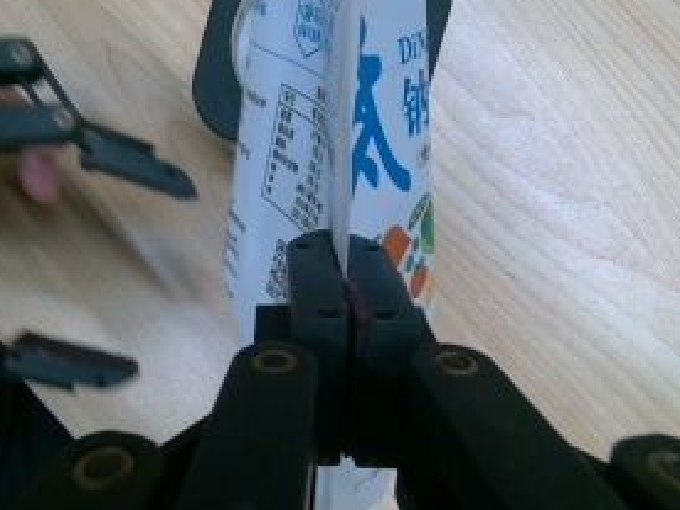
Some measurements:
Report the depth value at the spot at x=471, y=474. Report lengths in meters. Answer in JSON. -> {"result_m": 0.057}
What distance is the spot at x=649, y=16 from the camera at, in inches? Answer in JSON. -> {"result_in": 10.1}
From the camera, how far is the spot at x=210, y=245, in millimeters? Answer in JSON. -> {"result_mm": 250}
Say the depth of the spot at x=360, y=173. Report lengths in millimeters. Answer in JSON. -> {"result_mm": 127}
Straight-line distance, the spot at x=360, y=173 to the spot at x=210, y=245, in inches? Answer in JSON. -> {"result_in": 5.5}
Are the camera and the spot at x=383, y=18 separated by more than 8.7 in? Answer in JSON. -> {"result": false}
